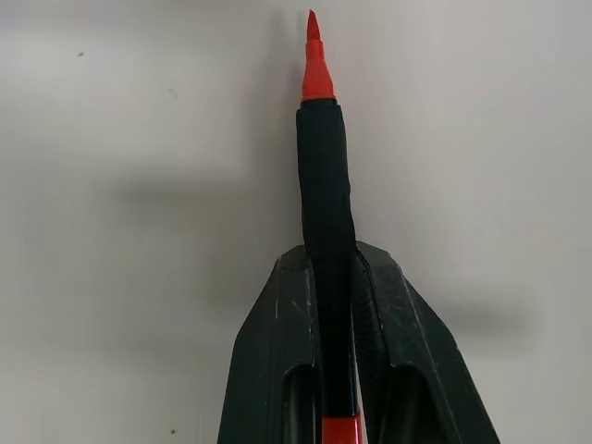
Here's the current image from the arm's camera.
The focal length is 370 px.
How far away from the viewer does the surface at x=291, y=269 sit (cm)? Answer in JSON.

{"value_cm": 7.8}

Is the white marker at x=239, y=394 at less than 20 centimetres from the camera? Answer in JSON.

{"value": null}

Is there a red marker in this image? Answer in JSON.

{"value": true}

How far away from the viewer does the surface at x=248, y=336 sit (cm)? Answer in JSON.

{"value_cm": 6.5}

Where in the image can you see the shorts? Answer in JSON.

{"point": null}

